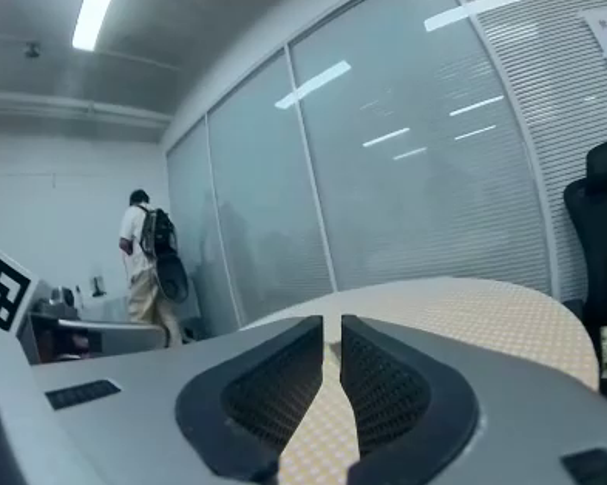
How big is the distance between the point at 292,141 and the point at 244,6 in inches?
62.11

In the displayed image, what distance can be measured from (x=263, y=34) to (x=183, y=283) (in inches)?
89.68

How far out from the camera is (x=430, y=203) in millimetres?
955

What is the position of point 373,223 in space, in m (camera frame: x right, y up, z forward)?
(0.355, 0.094, 1.157)

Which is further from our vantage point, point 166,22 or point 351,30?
point 166,22

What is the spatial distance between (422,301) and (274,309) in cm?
124.0

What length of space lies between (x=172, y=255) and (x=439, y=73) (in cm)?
242.1

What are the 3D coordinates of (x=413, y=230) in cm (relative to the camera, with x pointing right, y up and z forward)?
(51.7, 4.5, 103.1)

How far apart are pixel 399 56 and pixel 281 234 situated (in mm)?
1274

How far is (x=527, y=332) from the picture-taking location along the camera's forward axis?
0.35m

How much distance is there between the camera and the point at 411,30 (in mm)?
801

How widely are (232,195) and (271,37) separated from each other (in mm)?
1292

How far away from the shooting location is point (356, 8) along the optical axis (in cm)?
94.4

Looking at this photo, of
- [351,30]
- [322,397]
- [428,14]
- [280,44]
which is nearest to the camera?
[322,397]

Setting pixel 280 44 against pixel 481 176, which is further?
pixel 280 44

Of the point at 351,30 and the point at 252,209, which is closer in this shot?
the point at 351,30

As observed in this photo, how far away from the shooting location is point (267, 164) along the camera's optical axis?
61.54 inches

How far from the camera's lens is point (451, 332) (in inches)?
19.06

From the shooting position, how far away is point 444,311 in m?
0.60

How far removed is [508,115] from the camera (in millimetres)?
653

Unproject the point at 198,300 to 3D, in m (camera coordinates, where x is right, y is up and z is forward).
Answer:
(-1.174, -0.665, 2.562)

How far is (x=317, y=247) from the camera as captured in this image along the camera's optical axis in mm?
1405

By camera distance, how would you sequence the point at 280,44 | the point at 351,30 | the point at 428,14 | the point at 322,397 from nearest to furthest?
1. the point at 322,397
2. the point at 428,14
3. the point at 351,30
4. the point at 280,44
